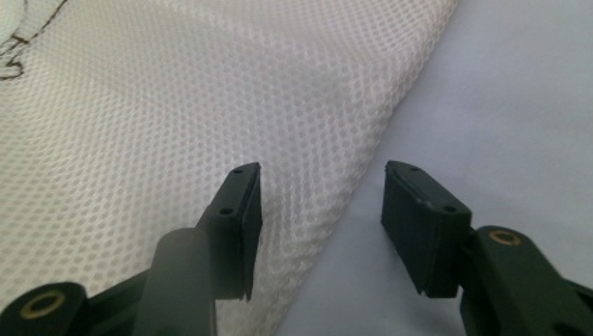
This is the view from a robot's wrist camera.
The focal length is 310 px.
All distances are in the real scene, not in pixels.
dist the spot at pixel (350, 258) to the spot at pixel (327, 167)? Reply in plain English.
About 1.3 inches.

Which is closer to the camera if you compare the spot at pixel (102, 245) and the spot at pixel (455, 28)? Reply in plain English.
The closer one is the spot at pixel (102, 245).

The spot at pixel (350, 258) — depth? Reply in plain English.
The depth is 4.2 inches.

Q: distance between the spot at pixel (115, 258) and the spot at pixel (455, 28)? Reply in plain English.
Roughly 7.0 inches.

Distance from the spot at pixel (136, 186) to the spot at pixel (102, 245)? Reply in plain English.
Roughly 1.0 inches in a straight line.

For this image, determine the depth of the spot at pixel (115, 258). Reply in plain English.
Looks like 4.2 inches.

